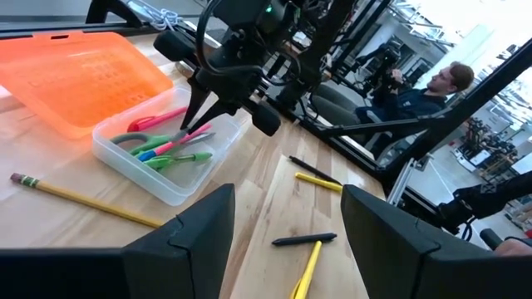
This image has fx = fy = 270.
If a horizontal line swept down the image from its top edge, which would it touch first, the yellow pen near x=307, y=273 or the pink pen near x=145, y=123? the pink pen
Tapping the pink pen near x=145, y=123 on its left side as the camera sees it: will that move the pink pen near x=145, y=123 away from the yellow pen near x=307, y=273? no
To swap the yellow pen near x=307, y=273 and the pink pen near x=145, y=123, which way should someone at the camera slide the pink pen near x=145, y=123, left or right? right
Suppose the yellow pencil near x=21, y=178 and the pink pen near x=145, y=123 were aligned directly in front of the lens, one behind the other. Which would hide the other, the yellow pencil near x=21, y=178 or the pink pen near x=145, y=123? the yellow pencil
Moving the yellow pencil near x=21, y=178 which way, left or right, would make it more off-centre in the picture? left
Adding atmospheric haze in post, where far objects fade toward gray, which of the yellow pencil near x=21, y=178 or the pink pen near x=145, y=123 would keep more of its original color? the yellow pencil
